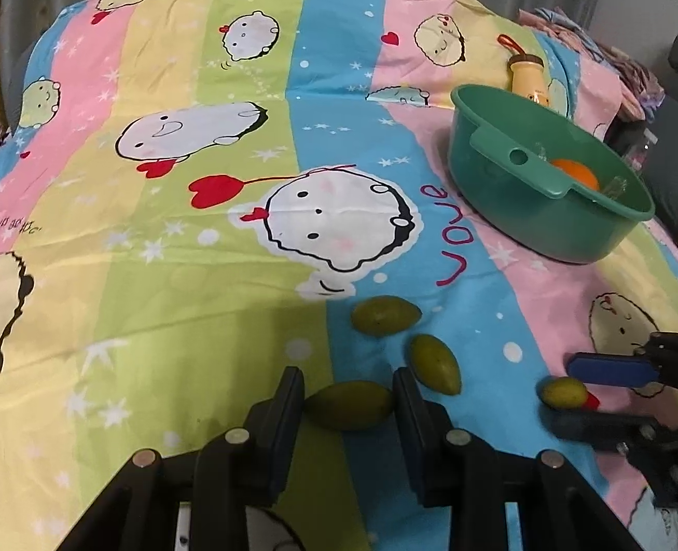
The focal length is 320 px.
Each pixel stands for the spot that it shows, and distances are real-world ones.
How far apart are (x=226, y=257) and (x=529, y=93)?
1.655 ft

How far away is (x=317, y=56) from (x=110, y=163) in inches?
11.92

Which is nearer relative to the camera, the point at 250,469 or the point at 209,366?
the point at 250,469

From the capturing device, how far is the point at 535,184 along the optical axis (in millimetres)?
152

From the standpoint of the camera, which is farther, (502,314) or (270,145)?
(270,145)

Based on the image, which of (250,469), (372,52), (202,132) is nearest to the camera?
(250,469)

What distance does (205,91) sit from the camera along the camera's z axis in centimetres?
35.0

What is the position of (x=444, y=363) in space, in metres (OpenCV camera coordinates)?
(0.045, 0.037, 0.126)

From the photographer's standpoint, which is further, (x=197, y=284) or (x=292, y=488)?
(x=197, y=284)

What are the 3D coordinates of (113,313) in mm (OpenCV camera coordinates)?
(-118, 18, 135)

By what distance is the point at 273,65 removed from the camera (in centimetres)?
36.0

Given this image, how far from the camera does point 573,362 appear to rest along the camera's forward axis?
0.462 ft

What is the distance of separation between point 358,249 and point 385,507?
135 mm

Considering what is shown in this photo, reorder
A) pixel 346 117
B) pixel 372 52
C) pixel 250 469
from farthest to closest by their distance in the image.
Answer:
pixel 372 52, pixel 346 117, pixel 250 469

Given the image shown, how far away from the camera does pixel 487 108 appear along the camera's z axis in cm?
27.1

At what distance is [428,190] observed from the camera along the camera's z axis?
0.241 m

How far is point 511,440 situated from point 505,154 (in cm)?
15.6

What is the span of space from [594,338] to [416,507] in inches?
6.38

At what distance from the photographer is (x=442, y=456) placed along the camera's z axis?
0.227 ft

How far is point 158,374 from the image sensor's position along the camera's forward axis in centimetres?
11.9

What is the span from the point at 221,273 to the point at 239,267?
1.0cm

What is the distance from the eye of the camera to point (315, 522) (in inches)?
3.54

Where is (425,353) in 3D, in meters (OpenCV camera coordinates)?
(0.037, 0.033, 0.130)
